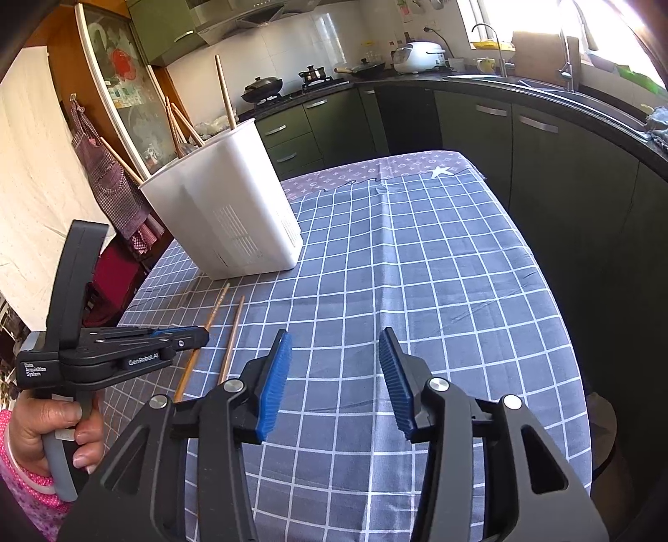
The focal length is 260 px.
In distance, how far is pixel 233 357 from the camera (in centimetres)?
21.8

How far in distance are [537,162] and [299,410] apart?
30.24 inches

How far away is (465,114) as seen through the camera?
667 millimetres

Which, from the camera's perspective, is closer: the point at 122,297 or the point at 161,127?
the point at 122,297

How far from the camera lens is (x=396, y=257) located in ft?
0.802

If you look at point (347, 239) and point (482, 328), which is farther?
point (347, 239)

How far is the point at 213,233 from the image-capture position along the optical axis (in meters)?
0.247

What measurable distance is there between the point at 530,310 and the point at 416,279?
105mm

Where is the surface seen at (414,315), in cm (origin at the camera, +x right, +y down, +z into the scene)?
(6.4, 3.2, 19.3)

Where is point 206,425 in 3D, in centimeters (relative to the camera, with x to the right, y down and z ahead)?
(-3.5, 4.2, 5.6)

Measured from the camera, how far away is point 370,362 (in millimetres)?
178

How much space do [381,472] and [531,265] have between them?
20.8 cm

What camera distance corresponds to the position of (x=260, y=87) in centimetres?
137.7

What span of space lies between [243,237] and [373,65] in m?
1.897

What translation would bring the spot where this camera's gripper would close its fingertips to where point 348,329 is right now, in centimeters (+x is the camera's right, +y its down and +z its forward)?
(1.2, 0.7, 7.4)

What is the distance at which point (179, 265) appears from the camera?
0.387m

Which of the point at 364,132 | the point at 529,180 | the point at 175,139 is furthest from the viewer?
the point at 364,132

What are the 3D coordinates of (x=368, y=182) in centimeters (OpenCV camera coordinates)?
(5.5, -14.0, 36.8)

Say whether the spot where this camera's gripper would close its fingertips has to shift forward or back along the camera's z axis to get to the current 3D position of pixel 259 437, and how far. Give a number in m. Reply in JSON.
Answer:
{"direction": "back", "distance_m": 0.067}

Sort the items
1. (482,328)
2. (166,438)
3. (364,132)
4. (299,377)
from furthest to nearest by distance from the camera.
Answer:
(364,132) > (299,377) > (482,328) > (166,438)

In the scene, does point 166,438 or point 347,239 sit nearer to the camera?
point 166,438

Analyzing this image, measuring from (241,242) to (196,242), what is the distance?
5.9cm

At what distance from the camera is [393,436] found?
0.443 ft

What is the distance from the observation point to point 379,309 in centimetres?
20.7

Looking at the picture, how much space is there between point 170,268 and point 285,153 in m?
1.474

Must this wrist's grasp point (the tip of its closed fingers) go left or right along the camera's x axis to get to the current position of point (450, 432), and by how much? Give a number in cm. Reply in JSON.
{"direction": "right", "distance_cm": 3.1}

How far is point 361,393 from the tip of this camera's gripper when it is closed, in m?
0.059
